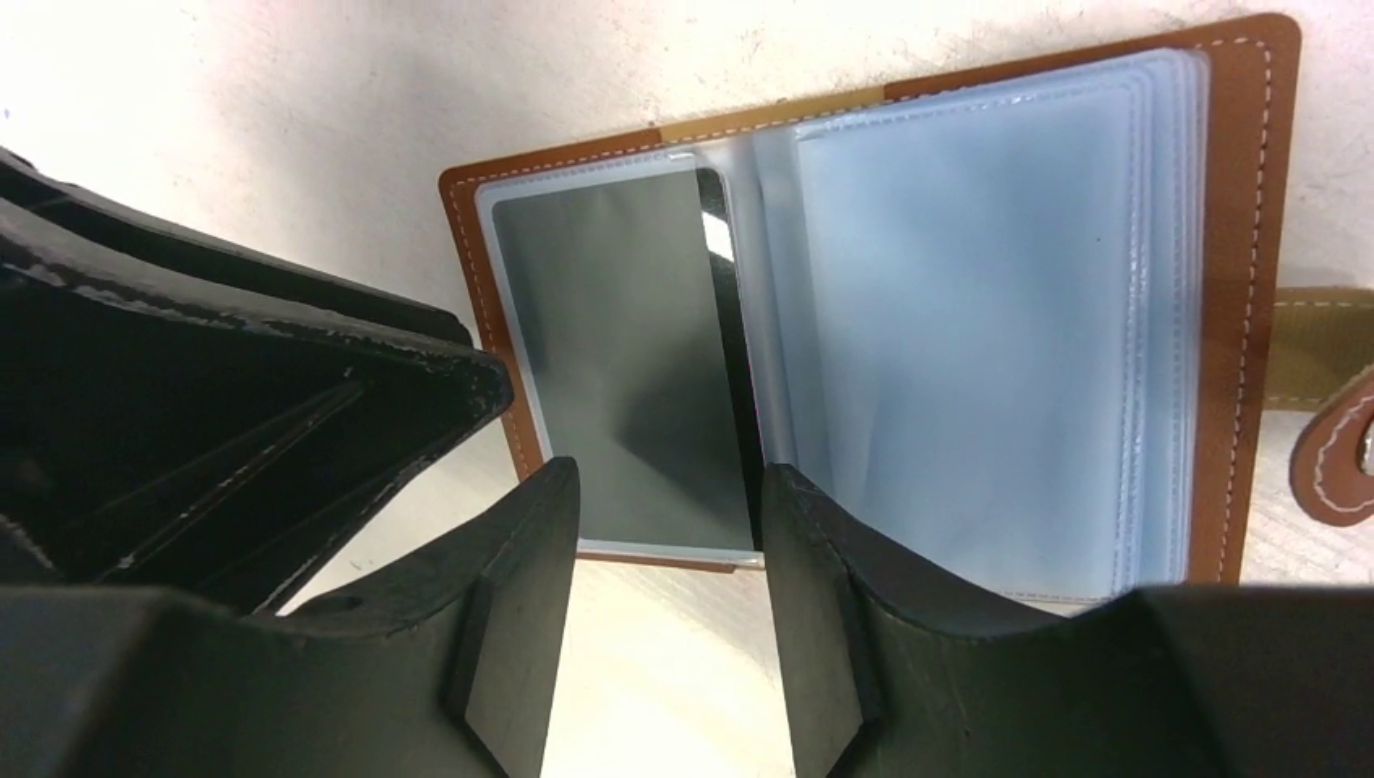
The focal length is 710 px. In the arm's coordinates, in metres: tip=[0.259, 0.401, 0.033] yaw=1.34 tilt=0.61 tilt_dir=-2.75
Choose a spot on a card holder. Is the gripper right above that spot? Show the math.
Card holder: at (1157, 404)
Where the gripper would land: (689, 448)
Offset right in the picture ≈ 0.087 m
Offset up in the picture ≈ 0.024 m
Picture right, in the arm's axes = (cos(yaw), sin(yaw)) = (cos(1.34), sin(1.34)) = (0.229, 0.973)
Picture up, in the arm's axes = (-sin(yaw), cos(yaw)) = (-0.973, 0.229)
Move = offset right · picture right + offset up · picture up = 0.087 · (0.229, 0.973) + 0.024 · (-0.973, 0.229) = (-0.003, 0.090) m
Goal = tip + move = (0.259, 0.401) + (-0.003, 0.090) = (0.256, 0.491) m
Distance to move = √((-0.003)² + 0.090²) = 0.090 m
Lined up (within 0.02 m)? 0.090 ≥ 0.02, so no
